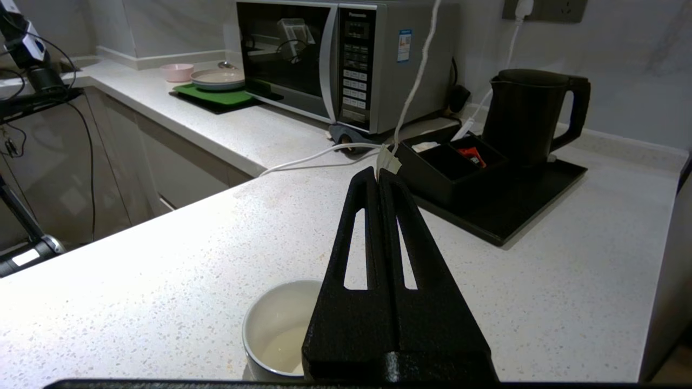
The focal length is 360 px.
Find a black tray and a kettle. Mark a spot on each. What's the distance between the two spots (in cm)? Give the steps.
Black tray: pixel (519, 208), depth ≈ 56.2 cm
Kettle: pixel (527, 116), depth ≈ 60.0 cm
Difference in the image plane ≈ 15.7 cm
Depth difference = 60.0 - 56.2 = 3.8 cm
Straight-line distance = √(difference in the image plane² + depth difference²) = √(15.7² + 3.8²) = 16.2 cm
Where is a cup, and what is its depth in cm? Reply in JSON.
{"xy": [275, 329], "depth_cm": 28.6}
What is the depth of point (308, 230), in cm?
52.5
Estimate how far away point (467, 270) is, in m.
0.46
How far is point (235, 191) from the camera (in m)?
0.62
